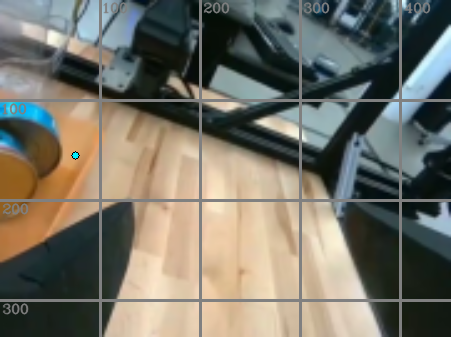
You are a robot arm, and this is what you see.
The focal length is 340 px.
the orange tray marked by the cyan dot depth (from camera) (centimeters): 40
